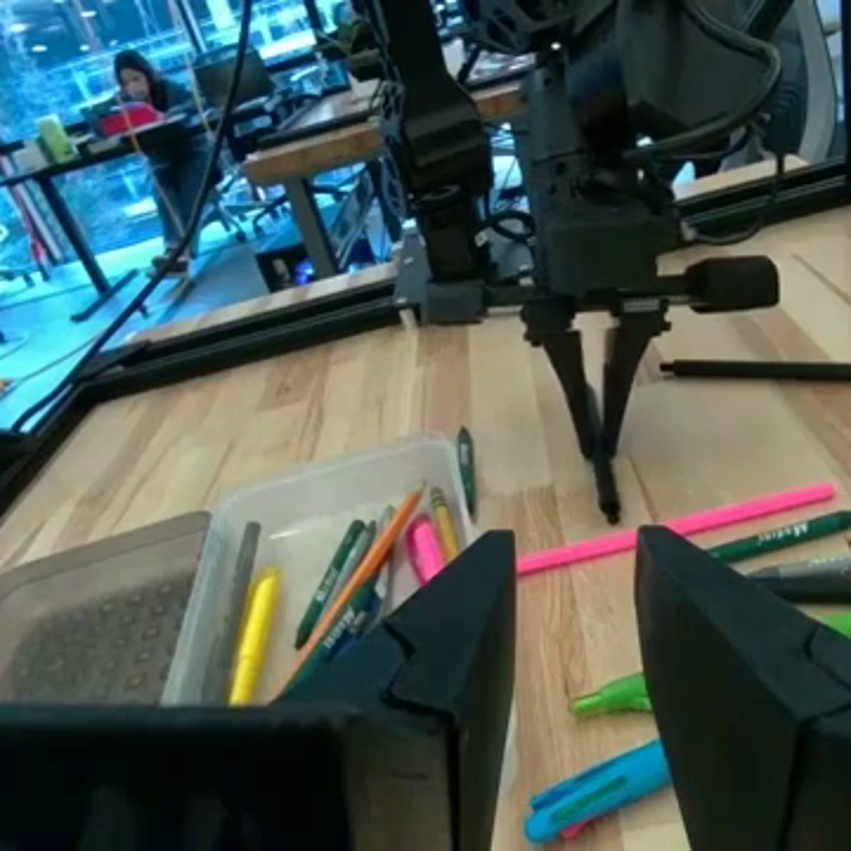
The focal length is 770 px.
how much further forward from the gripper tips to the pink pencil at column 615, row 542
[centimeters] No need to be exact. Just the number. 23
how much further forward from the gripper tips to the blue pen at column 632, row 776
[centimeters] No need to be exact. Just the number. 10
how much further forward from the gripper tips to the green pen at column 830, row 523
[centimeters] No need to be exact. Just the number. 21
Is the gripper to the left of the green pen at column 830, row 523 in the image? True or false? true
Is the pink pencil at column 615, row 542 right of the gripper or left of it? right
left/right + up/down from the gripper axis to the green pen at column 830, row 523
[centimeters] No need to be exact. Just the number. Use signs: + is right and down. [13, 10]
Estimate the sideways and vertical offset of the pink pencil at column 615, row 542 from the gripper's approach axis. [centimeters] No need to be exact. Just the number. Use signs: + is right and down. [4, 12]
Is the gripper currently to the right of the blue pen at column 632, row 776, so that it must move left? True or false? false
